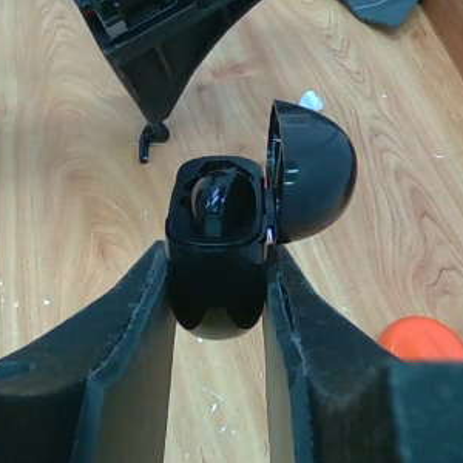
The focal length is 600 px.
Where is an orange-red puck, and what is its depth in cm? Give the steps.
Position in the image: (417, 338)
Edge pixels: (380, 338), (460, 338)
Span in pixels = 460 − 380 = 80 px
Real span ≈ 4.2 cm
Distance from the camera = focal length × real span / span in pixels = 600 × 4.2 / 80 = 31.5 cm
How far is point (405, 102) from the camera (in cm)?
45.4
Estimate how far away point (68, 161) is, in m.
0.365
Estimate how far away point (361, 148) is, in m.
0.416
